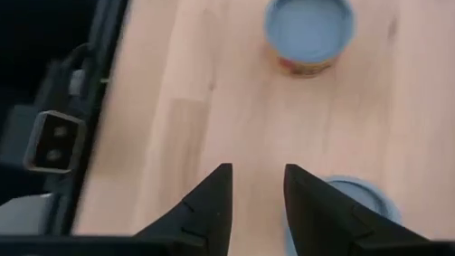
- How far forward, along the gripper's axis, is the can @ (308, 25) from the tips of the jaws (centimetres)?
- 13.2 centimetres.
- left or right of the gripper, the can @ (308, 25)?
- Right.
